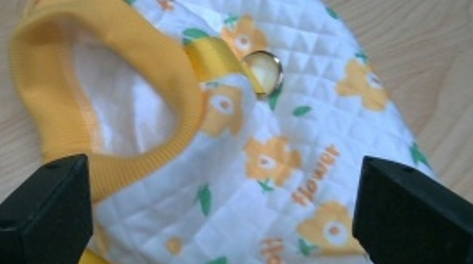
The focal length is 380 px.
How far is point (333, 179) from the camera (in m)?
0.152
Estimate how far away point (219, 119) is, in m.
0.143
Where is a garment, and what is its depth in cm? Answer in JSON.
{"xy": [225, 257], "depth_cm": 14.0}
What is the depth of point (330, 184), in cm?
15.1
